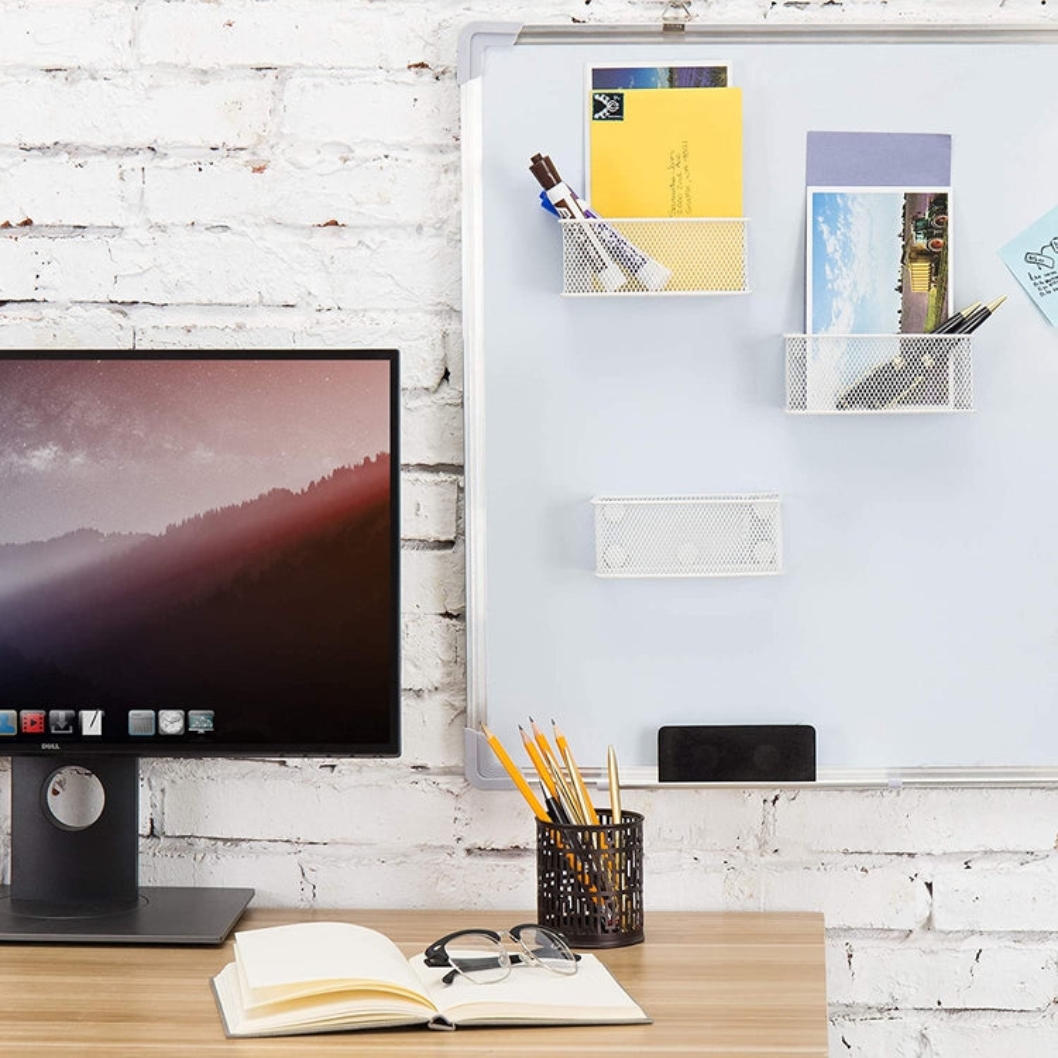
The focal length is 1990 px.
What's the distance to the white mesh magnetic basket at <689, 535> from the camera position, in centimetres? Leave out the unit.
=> 154.3
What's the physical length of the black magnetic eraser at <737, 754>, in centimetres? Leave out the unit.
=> 12.2
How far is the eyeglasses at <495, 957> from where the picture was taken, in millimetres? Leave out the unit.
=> 1367
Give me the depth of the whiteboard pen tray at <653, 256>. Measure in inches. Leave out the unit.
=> 60.3
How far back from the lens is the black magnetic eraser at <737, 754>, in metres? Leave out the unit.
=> 1.545
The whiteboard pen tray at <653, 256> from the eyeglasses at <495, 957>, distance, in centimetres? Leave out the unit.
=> 54.5
